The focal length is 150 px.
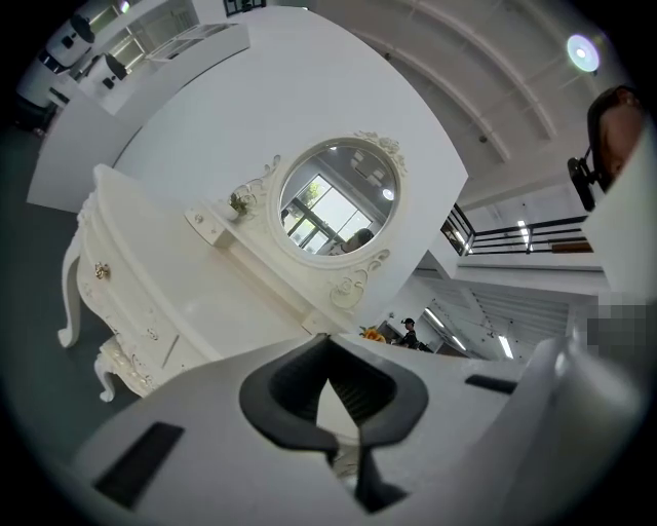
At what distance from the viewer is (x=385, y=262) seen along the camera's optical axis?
0.63m

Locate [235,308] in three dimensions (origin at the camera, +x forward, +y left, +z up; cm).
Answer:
(28.0, 18.6, -9.7)

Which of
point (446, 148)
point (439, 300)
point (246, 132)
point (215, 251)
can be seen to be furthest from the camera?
point (439, 300)

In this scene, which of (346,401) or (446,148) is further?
(446,148)

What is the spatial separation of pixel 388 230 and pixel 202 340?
0.65m

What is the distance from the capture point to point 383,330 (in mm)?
3556

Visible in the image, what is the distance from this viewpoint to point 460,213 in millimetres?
2662

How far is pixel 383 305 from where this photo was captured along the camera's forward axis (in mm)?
647

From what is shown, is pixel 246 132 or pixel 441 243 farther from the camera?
pixel 441 243

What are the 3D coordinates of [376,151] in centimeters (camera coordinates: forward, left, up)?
(60.8, -22.3, 50.3)

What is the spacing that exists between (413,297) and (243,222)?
4.21 meters

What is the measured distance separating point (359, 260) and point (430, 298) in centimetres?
434.5

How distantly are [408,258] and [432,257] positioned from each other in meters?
2.36

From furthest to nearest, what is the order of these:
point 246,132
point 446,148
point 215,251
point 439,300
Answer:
point 439,300 → point 446,148 → point 246,132 → point 215,251

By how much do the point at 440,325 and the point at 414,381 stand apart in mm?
5501

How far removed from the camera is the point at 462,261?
243.0cm

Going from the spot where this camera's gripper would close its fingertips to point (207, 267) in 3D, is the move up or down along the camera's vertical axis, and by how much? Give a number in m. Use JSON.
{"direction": "up", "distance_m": 0.037}

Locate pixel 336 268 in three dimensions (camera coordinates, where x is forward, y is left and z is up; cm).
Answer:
(57.4, -3.2, -2.9)

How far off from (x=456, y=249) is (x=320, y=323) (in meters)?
3.59

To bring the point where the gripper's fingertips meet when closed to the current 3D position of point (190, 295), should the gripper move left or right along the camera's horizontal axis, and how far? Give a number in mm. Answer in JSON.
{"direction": "left", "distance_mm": 233}

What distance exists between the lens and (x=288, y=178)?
58.1 centimetres

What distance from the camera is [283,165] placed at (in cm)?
54.4

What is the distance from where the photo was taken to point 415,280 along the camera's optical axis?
3.68 metres

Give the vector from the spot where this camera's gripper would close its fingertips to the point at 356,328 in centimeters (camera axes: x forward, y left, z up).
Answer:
(42.4, -9.8, -19.3)

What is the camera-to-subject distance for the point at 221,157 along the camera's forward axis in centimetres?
51.7

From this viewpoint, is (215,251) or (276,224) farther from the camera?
(276,224)

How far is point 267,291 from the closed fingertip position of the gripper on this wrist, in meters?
0.45
